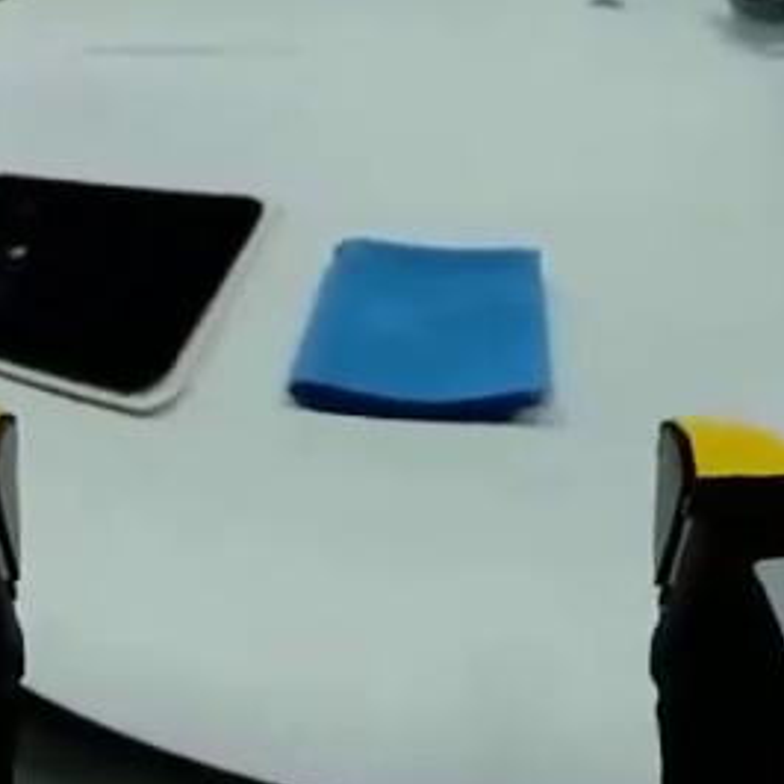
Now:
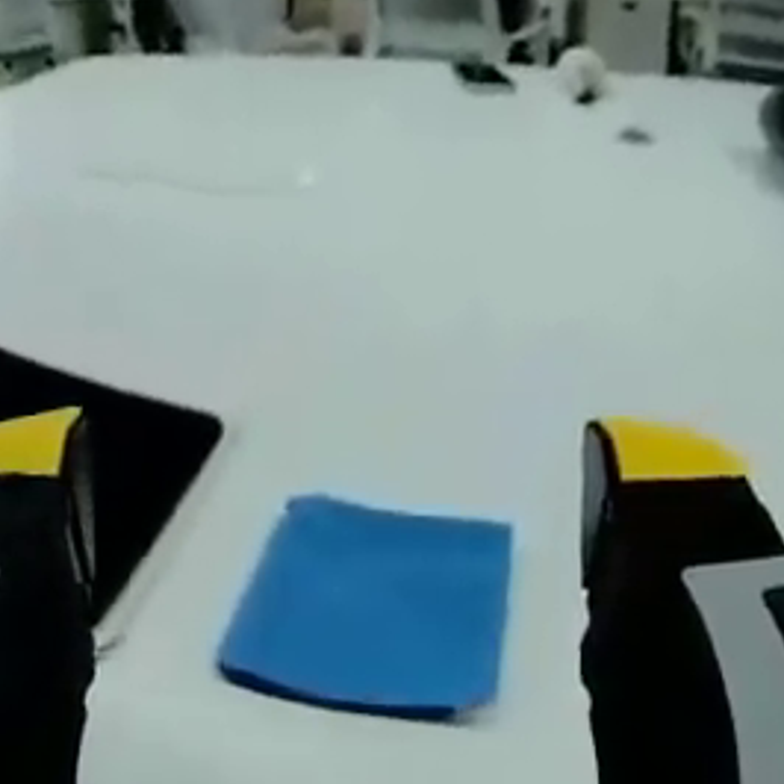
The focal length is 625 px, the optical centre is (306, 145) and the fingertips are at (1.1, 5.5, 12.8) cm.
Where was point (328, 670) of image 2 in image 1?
[394, 375]
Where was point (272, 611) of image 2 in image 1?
[335, 333]
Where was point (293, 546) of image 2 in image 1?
[346, 282]
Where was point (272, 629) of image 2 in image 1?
[337, 346]
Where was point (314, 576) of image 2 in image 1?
[370, 303]
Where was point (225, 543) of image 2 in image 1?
[279, 296]
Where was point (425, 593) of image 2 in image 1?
[470, 308]
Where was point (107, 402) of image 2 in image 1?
[150, 201]
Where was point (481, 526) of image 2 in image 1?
[513, 252]
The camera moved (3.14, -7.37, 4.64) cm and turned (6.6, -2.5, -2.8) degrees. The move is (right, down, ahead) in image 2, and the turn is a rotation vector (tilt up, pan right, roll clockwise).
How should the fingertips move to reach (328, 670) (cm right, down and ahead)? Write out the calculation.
In image 1: (394, 375)
Lens distortion: too large to triangulate
Estimated depth ≈ 16.6 cm
Right of the camera ≈ 0.8 cm
Down from the camera ≈ 19.0 cm
Offset = (right, down, depth) - fingertips = (0.8, 19.0, 16.6) - (1.1, 5.5, 12.8) = (-0.3, 13.5, 3.8) cm
Would closing now pinch that exact spot? no
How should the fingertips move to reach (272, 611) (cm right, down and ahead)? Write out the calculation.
In image 1: (335, 333)
Lens distortion: too large to triangulate
Estimated depth ≈ 19.2 cm
Right of the camera ≈ -1.3 cm
Down from the camera ≈ 18.0 cm
Offset = (right, down, depth) - fingertips = (-1.3, 18.0, 19.2) - (1.1, 5.5, 12.8) = (-2.4, 12.5, 6.4) cm
Would closing now pinch that exact spot? no
